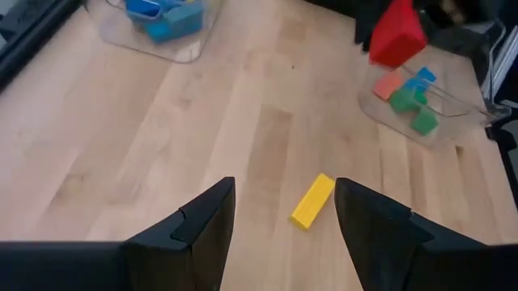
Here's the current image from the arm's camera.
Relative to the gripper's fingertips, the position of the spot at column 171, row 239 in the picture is lower.
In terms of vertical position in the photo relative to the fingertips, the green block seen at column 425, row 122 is further up.
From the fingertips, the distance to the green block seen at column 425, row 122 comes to 40.3 centimeters.
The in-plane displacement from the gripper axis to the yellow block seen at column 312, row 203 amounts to 5.0 centimeters right and 11.3 centimeters down.
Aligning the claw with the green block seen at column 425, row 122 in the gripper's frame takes 25.2 centimeters right and 4.8 centimeters down.
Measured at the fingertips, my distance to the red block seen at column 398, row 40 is 14.5 centimeters.
